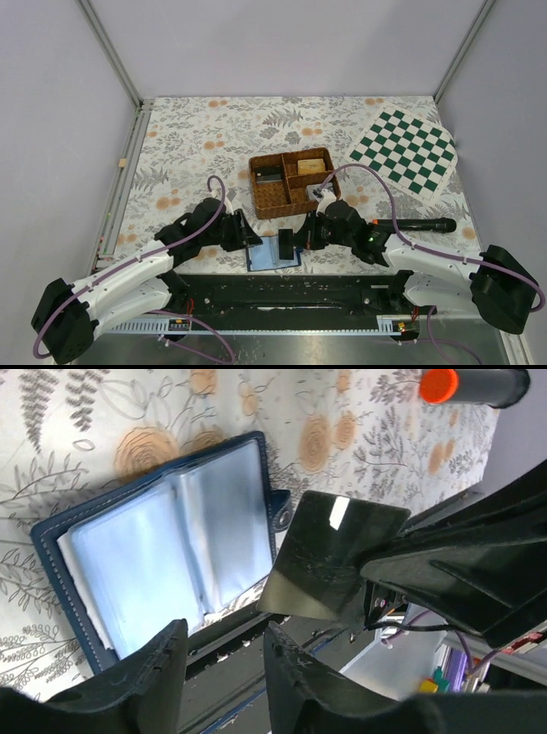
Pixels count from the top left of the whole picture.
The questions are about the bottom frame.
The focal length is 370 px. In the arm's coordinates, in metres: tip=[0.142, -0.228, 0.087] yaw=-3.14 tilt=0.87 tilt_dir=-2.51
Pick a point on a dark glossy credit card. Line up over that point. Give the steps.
Dark glossy credit card: at (323, 559)
Spot straight below the gripper: (141, 581)
Offset right in the image ≈ 0.073 m
Offset up in the image ≈ 0.010 m
Image right, in the arm's axes = (cos(yaw), sin(yaw)) = (cos(-3.14), sin(-3.14)) = (-1.000, -0.002)
Image up, in the arm's axes = (-sin(yaw), cos(yaw)) = (0.002, -1.000)
Move = offset right × image right + offset up × image up = 0.073 × (-1.000, -0.002) + 0.010 × (0.002, -1.000) = (-0.073, -0.010) m
New position = tip + move = (0.142, -0.228) + (-0.073, -0.010) = (0.069, -0.238) m
Length of the move = √((-0.073)² + (-0.010)²) = 0.074 m
Lined up already (within 0.02 m)? 0.074 ≥ 0.02, so no
